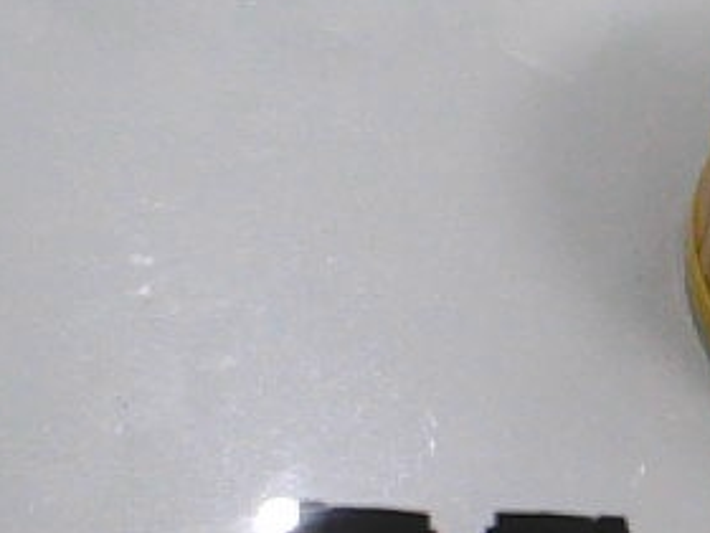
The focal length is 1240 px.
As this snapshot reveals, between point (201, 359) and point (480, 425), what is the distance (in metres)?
0.10

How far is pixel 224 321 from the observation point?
0.45 metres

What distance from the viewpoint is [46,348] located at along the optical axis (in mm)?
444

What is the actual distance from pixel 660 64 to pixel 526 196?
0.355ft

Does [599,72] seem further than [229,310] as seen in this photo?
Yes

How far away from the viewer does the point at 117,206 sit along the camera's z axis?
49.2 centimetres

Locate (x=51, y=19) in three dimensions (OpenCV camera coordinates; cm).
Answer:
(-13.4, -10.9, 57.4)

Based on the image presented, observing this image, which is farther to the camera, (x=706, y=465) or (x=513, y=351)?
(x=513, y=351)

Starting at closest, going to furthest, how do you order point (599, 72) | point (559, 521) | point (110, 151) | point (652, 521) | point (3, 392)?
1. point (559, 521)
2. point (652, 521)
3. point (3, 392)
4. point (110, 151)
5. point (599, 72)

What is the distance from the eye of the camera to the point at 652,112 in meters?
0.53

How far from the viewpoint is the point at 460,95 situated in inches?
21.16

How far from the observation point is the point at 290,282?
46.4 centimetres

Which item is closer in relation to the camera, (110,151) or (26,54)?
(110,151)

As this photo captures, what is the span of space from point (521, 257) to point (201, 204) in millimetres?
126

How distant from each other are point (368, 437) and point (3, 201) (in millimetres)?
179

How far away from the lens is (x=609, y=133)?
52.0 centimetres

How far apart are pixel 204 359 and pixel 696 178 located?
212 mm

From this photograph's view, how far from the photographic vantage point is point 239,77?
1.792 feet

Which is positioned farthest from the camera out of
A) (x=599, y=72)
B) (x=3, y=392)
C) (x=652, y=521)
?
(x=599, y=72)

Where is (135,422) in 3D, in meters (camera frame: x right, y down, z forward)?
(-0.073, 0.052, 0.422)

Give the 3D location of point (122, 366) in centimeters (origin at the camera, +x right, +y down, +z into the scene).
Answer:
(-8.0, 3.5, 43.8)

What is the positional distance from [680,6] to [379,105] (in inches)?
6.26

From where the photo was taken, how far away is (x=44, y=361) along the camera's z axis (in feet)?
1.44
